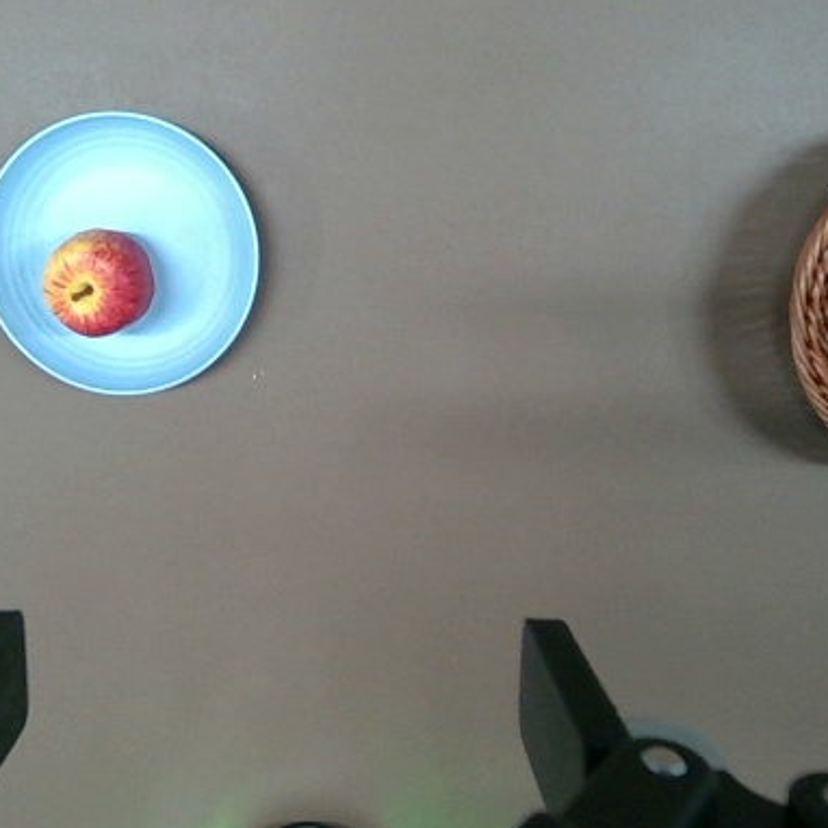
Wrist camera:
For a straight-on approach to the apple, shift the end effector 14.1 centimeters left and 7.0 centimeters up.
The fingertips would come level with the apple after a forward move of 39.7 centimeters.
